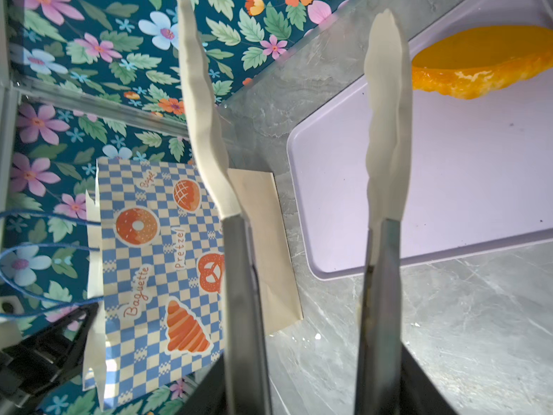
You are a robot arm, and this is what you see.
Comparing the point at (x=410, y=340) with the flattish orange-yellow pastry at (x=487, y=62), the nearer to the camera is the flattish orange-yellow pastry at (x=487, y=62).
Comparing the point at (x=467, y=345) with the point at (x=259, y=174), the nearer to the camera is the point at (x=467, y=345).
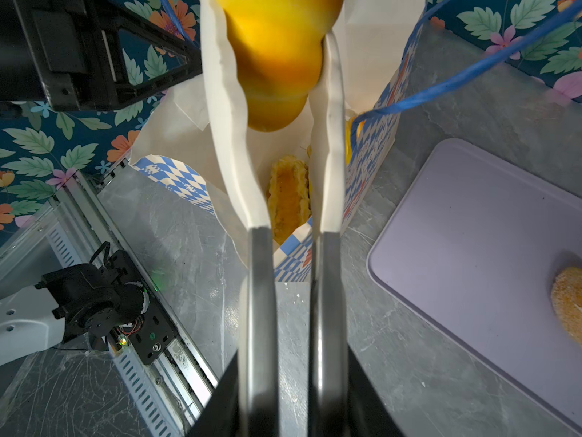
Comparing the golden ridged roll at (x=274, y=68) with the flat lilac tray at (x=474, y=234), the nearer to the camera is the golden ridged roll.
Comparing the point at (x=399, y=358) with the point at (x=10, y=168), the nearer to the camera is the point at (x=399, y=358).
